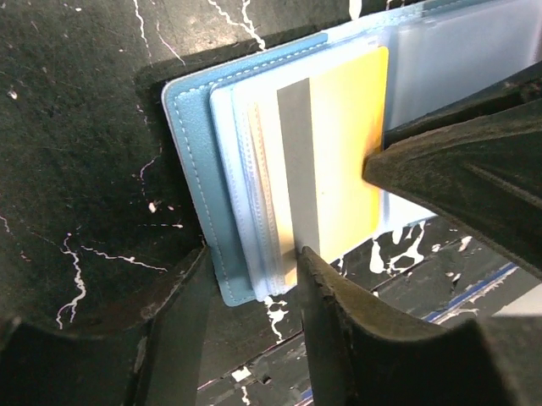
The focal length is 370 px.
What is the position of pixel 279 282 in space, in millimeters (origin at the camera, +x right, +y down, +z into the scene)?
(4, 34, 159)

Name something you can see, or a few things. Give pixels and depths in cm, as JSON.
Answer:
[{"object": "tan-orange credit card", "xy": [345, 144], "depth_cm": 14.0}, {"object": "card holder", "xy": [189, 161], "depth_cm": 11.9}]

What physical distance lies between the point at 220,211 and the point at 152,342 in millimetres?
71

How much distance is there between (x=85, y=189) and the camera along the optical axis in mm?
115

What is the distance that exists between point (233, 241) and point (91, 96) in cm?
7.0

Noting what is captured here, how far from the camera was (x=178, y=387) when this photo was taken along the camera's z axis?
0.281ft

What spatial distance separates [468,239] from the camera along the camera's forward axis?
0.800 ft

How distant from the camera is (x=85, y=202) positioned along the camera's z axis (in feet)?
0.381

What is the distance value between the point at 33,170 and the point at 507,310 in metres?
0.382

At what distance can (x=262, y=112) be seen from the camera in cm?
11.8

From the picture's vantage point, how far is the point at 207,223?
0.133 meters

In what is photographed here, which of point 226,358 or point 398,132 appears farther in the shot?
point 226,358

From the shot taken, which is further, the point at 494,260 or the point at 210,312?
the point at 494,260

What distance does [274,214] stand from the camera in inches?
5.49

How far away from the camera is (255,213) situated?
136 mm

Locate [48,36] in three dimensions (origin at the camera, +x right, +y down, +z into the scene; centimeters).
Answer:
(-5.7, -4.3, 9.2)

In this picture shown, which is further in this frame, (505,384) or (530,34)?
(530,34)

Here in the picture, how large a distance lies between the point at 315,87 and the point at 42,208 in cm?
9.6
